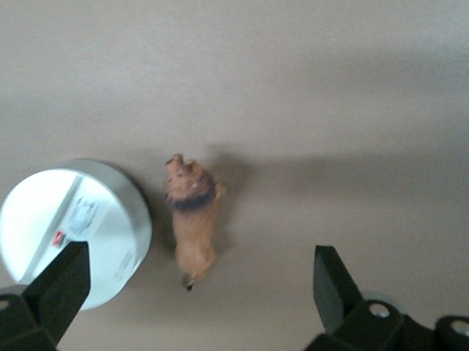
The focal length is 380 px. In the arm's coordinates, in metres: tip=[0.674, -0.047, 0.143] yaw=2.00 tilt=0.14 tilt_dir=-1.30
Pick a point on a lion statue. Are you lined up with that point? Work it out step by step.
Lion statue: pixel (191, 222)
Spot straight below the gripper: (239, 187)
Offset right in the image: about -0.024 m
Offset up in the image: about -0.008 m
Image right, in the arm's axes = (cos(yaw), sin(yaw)) = (cos(2.00), sin(2.00)) = (-0.416, 0.909)
Image up, in the arm's axes = (-sin(yaw), cos(yaw)) = (-0.909, -0.416)
Move = offset right * image right + offset up * image up = -0.024 * (-0.416, 0.909) + (-0.008) * (-0.909, -0.416) = (0.017, -0.018) m
New position = tip + move = (0.674, -0.047) + (0.017, -0.018) = (0.691, -0.065) m
Length of the move = sqrt(0.017^2 + (-0.018)^2) = 0.025 m
Lined up (within 0.02 m)? 0.025 >= 0.02, so no
